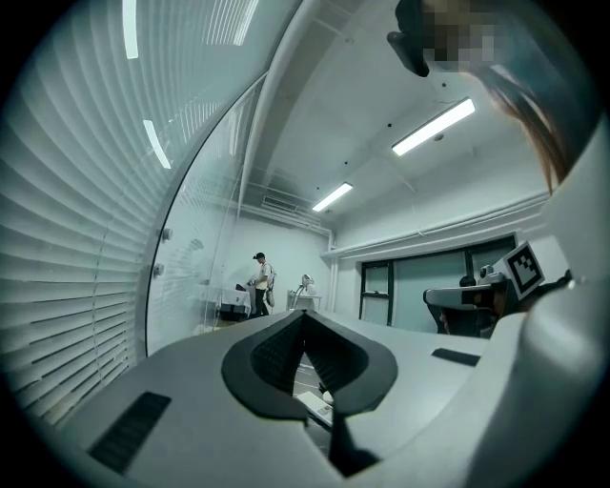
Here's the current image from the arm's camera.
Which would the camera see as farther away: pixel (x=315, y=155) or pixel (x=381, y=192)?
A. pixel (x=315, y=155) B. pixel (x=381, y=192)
B
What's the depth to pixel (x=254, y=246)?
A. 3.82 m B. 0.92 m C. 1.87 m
A
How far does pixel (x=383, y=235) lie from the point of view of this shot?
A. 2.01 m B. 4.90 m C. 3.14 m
C
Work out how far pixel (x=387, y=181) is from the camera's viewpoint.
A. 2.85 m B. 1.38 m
A
